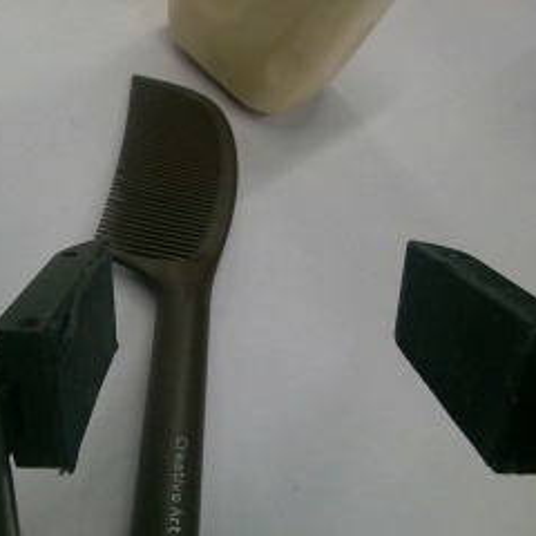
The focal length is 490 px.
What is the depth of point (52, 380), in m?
0.071
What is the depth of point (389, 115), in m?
0.292
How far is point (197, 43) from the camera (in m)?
0.233
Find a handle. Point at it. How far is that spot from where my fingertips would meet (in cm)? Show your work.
Where the fingertips would meet: pixel (251, 276), depth ≈ 11.2 cm
Handle: pixel (166, 512), depth ≈ 12.7 cm
Ahead = object depth - fingertip depth = 12.7 - 11.2 = 1.5 cm
Right of the fingertips ≈ -2.1 cm
Down from the fingertips ≈ 6.2 cm
Total distance = sqrt(ahead^2 + right^2 + down^2) = sqrt(1.5^2 + (-2.1)^2 + 6.2^2) = 6.7 cm
